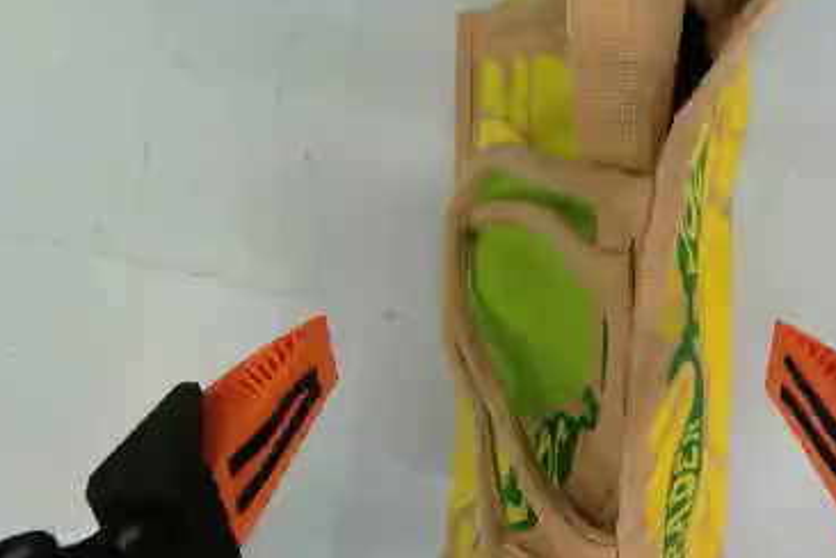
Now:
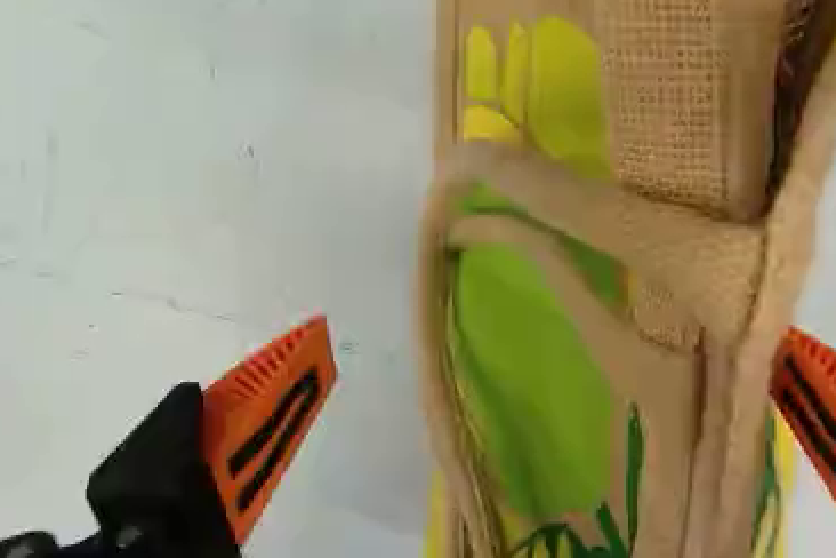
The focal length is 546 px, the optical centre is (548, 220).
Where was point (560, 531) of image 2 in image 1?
[558, 419]
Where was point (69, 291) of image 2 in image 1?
[154, 273]
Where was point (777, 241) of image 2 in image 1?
[663, 188]
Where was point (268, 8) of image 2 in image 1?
[324, 44]
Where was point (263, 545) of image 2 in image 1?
[309, 487]
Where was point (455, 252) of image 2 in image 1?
[473, 234]
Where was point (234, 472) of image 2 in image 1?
on the gripper
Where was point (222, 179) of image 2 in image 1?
[284, 180]
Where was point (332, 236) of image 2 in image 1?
[372, 225]
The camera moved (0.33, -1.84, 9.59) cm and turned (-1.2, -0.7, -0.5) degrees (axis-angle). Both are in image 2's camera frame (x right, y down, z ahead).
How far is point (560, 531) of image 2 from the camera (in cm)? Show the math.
Match in image 1: (558, 419)
Lens distortion: small
With the camera's turn undone = (558, 419) rotated by (1.2, 0.7, 0.5) degrees = (563, 406)
Shift in y = 406 − 531 = -125 px
Pixels from centre = 406 − 220 = 186 px
Depth = (focal length × move down − pixels from centre × move ahead) / shift = (546 × (-1.84) − 186 × 9.59) / (-125) = (-1004.64 − 1783.74) / (-125) = -2788.38 / (-125) = 22.3 cm
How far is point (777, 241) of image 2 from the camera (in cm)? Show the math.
Match in image 1: (663, 188)
Lens distortion: small
With the camera's turn undone = (663, 188) rotated by (1.2, 0.7, 0.5) degrees = (670, 177)
Shift in x = 670 − 777 = -107 px
Pixels from centre = 670 − 548 = 122 px
Depth = (focal length × move right − pixels from centre × move ahead) / shift = (546 × 0.33 − 122 × 9.59) / (-107) = (180.18 − 1169.98) / (-107) = -989.8 / (-107) = 9.3 cm
